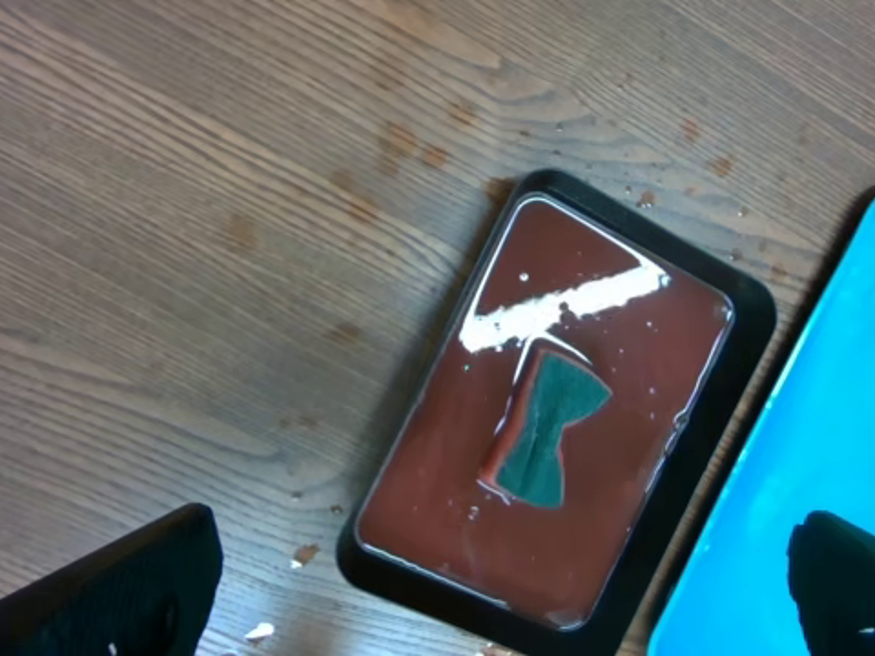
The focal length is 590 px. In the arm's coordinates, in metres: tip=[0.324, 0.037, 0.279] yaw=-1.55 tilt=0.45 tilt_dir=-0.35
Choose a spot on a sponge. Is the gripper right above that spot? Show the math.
Sponge: pixel (564, 392)
Spot straight below the gripper: (427, 366)
Offset right in the image ≈ 0.082 m
Offset up in the image ≈ -0.014 m
Image right, in the arm's axes = (cos(yaw), sin(yaw)) = (cos(-1.55), sin(-1.55)) = (0.021, -1.000)
Image up, in the arm's axes = (-sin(yaw), cos(yaw)) = (1.000, 0.021)
Move = offset right × image right + offset up × image up = 0.082 × (0.021, -1.000) + (-0.014) × (1.000, 0.021) = (-0.012, -0.082) m
Goal = tip + move = (0.324, 0.037) + (-0.012, -0.082) = (0.312, -0.045) m
Length of the move = √((-0.012)² + (-0.082)²) = 0.083 m
Lined up (within 0.02 m)? 0.083 ≥ 0.02, so no
